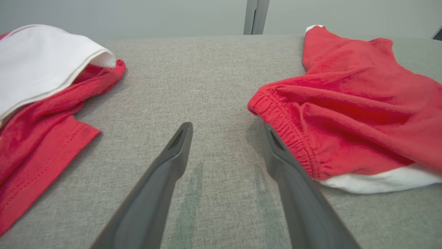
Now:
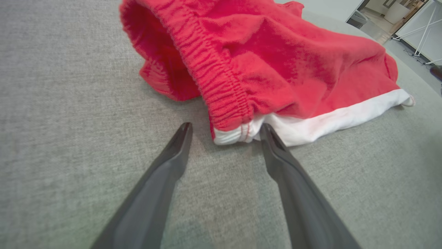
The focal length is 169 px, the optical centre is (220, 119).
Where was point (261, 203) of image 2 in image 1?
[385, 227]
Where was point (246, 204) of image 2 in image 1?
[373, 226]
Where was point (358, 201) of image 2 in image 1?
out of view
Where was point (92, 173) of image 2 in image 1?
[268, 190]
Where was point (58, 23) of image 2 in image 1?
[216, 88]
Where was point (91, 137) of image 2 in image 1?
[261, 167]
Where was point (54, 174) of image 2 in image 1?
[248, 189]
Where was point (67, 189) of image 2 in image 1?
[257, 199]
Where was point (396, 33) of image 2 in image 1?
out of view
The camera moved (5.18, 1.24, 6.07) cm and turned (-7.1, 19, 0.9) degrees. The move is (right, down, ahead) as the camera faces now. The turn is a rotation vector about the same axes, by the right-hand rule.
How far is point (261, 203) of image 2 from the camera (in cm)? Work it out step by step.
Match in image 1: (385, 227)
Lens distortion: too large to triangulate
Depth ≈ 9.3 cm
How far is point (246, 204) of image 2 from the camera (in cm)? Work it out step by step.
Match in image 1: (373, 226)
Lens distortion: too large to triangulate
Depth ≈ 9.1 cm
